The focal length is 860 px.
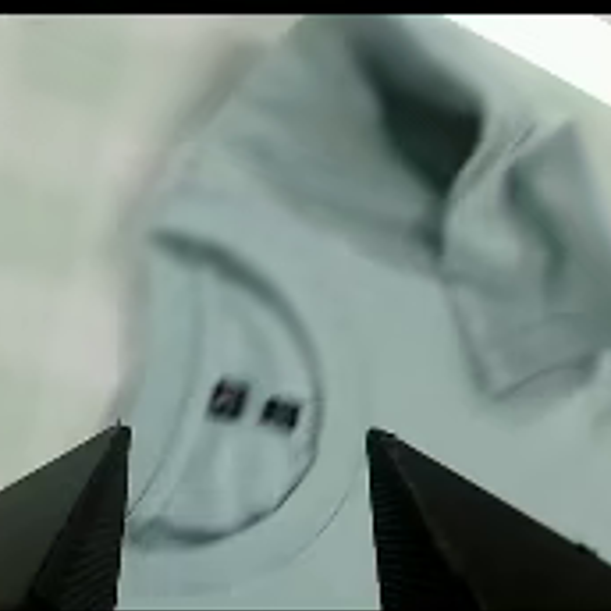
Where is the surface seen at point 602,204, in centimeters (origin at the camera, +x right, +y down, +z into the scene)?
(15.6, -5.3, 45.9)

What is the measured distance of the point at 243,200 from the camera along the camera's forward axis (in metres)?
0.364

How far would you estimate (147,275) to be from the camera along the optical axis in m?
0.344

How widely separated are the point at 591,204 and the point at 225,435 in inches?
9.17

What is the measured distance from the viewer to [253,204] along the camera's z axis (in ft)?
1.202

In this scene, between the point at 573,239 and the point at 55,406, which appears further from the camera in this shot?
the point at 573,239

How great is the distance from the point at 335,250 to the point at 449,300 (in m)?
0.067

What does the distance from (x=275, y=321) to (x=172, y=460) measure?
74mm

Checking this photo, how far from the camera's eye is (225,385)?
361 mm

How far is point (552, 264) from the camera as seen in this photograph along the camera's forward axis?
0.445 metres

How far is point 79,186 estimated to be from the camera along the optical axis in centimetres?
33.0

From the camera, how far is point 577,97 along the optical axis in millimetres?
448

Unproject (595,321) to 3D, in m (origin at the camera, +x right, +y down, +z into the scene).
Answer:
(0.152, 0.009, 0.458)

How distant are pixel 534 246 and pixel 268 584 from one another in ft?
0.699

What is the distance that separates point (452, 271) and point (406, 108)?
0.081m

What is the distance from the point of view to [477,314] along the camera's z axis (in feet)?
1.387

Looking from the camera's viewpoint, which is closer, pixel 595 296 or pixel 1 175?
pixel 1 175

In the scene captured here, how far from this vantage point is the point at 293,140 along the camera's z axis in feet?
1.228

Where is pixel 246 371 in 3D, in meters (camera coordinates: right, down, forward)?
(-0.025, 0.028, 0.365)

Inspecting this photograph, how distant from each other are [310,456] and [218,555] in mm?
59

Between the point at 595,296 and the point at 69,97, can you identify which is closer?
the point at 69,97
